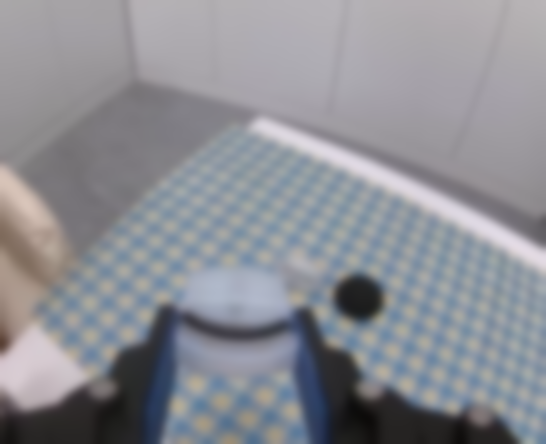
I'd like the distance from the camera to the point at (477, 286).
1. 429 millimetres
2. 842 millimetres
1
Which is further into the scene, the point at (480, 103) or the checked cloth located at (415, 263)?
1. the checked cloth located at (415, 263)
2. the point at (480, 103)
2
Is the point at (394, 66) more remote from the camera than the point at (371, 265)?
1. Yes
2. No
1
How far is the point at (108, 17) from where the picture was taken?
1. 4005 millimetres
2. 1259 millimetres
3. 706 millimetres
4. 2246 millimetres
2
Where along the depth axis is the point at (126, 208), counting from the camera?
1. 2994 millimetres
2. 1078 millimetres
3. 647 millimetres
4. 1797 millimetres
2
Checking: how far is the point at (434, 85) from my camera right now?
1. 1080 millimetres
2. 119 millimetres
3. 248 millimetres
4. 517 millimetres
1
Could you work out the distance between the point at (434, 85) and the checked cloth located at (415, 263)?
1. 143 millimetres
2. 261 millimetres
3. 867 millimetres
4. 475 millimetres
3
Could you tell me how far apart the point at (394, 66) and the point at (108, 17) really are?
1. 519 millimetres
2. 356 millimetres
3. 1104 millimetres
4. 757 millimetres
3
